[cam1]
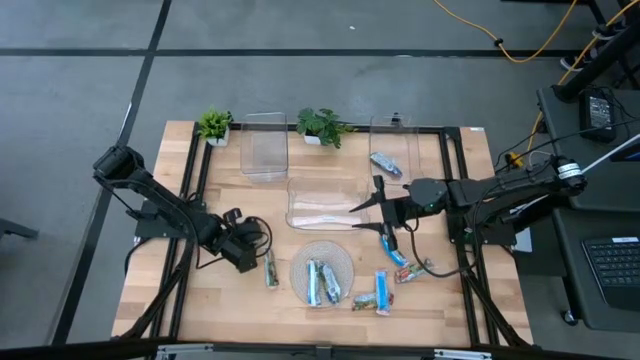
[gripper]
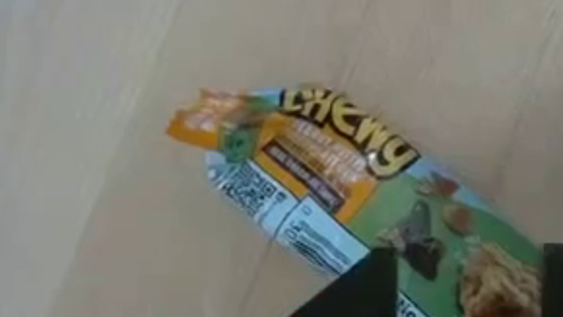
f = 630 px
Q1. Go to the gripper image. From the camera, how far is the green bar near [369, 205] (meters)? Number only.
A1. 0.133

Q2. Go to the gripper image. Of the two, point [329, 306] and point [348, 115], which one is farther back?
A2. point [348, 115]

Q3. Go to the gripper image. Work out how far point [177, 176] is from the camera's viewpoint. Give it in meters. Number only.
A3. 0.166

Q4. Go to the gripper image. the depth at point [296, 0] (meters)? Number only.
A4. 0.161

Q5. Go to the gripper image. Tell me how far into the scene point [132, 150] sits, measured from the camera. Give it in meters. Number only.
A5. 0.170

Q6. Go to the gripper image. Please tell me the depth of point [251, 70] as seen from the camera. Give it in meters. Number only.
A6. 0.163

